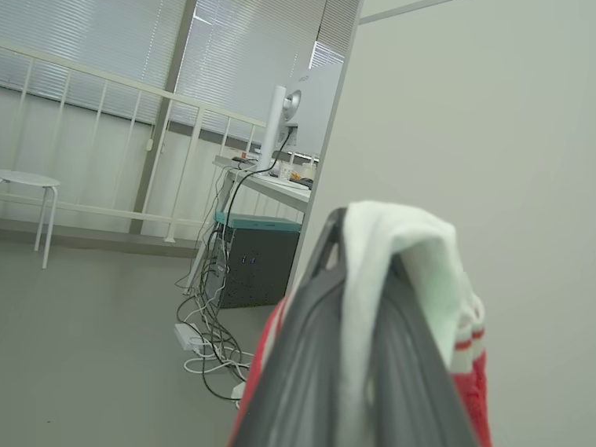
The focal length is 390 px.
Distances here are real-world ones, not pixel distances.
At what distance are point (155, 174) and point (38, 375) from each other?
1.634 meters

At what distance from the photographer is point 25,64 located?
229.4 cm

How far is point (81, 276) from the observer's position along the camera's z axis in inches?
87.03

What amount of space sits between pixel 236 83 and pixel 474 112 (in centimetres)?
239.3

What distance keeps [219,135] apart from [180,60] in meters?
0.538

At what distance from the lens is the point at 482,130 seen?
615 mm

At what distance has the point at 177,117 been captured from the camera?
269.9 cm

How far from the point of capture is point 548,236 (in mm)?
503

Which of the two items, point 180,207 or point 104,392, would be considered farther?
point 180,207

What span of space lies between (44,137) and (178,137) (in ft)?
2.428

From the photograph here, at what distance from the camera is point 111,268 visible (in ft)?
8.006

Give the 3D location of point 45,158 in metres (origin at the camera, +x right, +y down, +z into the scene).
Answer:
(-1.484, -0.391, 2.476)

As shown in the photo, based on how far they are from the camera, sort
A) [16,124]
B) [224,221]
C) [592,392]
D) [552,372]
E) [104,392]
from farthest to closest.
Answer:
[16,124]
[224,221]
[104,392]
[552,372]
[592,392]

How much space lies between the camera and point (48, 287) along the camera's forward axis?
2003 mm

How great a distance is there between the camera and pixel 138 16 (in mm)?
2433

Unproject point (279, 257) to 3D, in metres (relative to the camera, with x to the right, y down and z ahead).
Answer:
(-0.107, 0.197, 2.350)

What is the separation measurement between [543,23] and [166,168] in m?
2.599

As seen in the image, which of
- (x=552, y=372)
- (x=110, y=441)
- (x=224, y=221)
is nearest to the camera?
(x=552, y=372)

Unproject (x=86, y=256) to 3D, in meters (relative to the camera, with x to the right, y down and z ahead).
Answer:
(-1.261, 0.193, 2.541)

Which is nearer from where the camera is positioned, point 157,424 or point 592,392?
point 592,392

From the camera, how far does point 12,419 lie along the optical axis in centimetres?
114.5

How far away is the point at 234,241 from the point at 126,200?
100.2 cm

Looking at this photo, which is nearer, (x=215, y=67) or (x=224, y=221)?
(x=224, y=221)
